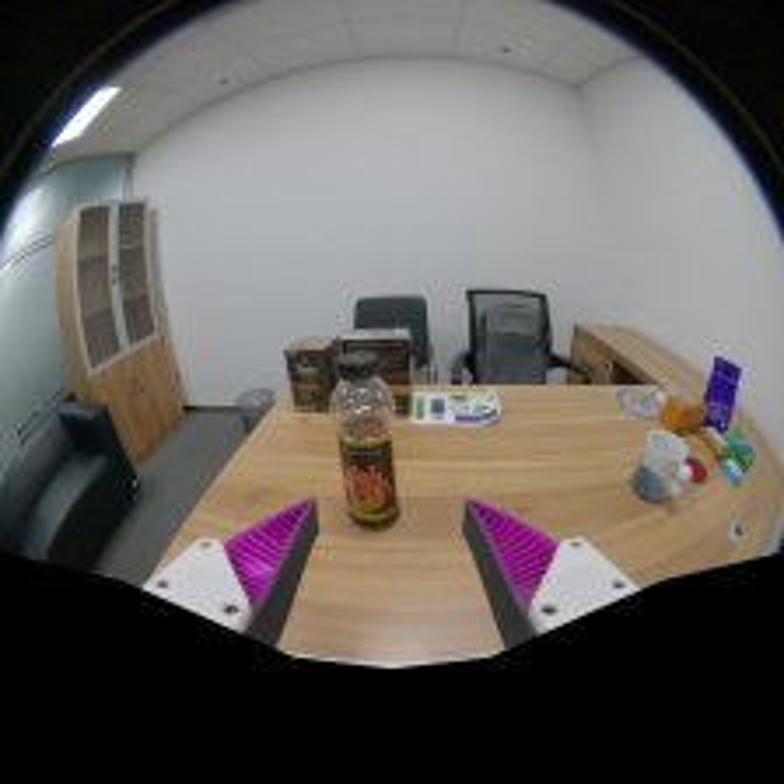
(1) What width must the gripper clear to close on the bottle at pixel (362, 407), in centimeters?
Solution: 5.4 cm.
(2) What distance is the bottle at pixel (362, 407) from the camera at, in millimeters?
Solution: 309 mm.
